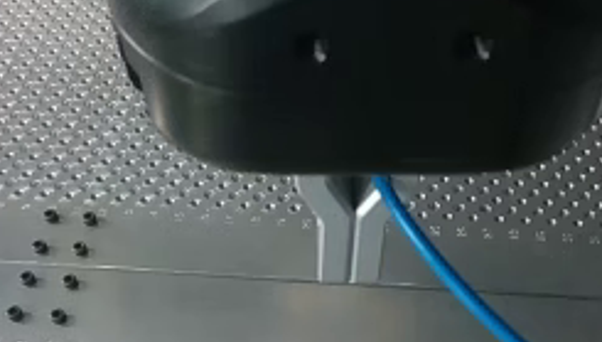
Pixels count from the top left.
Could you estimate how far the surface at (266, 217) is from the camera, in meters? 0.579 m.
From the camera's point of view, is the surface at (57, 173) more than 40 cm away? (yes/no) Yes.
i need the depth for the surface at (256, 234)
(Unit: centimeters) 56.7 cm.
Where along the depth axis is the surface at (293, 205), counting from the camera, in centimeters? 59.0 cm.
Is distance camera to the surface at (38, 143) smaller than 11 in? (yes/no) No.
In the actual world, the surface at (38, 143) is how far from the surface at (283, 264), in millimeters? 243 mm.
